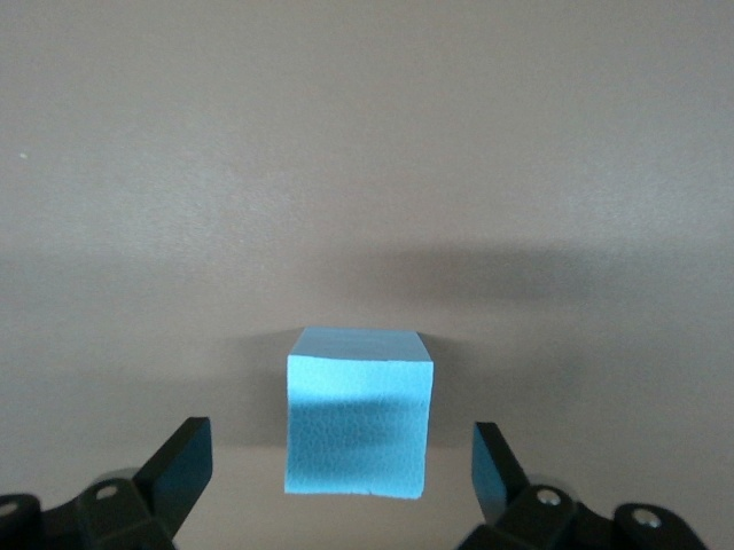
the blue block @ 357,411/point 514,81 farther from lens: point 514,81
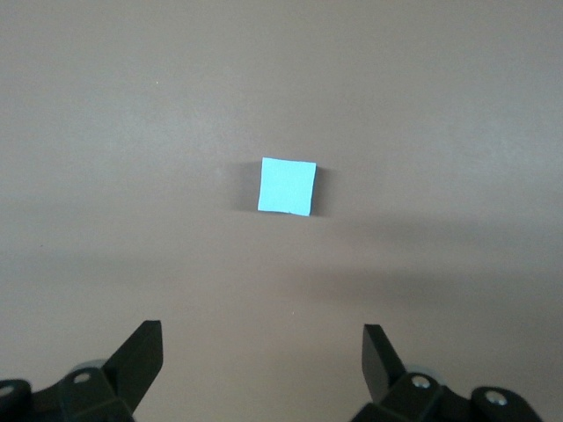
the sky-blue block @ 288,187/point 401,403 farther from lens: the sky-blue block @ 288,187
